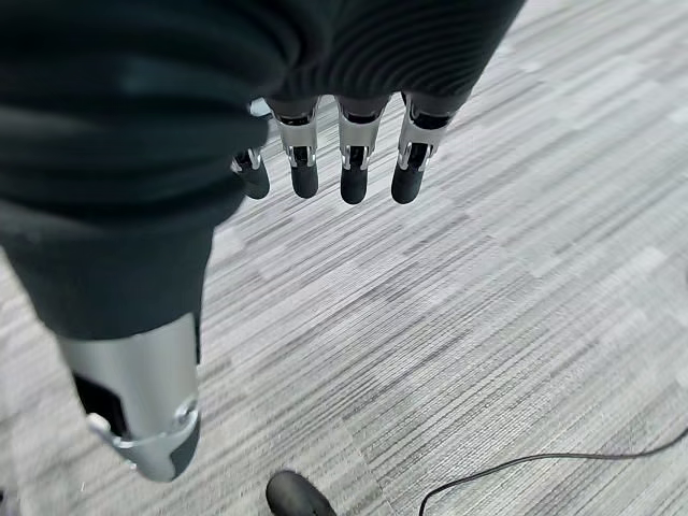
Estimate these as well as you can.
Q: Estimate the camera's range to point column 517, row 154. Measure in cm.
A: 83.6 cm
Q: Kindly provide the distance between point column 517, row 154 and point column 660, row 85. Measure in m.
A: 0.482 m
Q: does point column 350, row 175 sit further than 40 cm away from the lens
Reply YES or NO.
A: NO
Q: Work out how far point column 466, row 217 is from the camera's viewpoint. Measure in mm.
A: 771 mm
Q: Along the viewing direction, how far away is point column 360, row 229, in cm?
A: 78.1 cm
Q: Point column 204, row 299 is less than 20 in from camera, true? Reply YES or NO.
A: NO
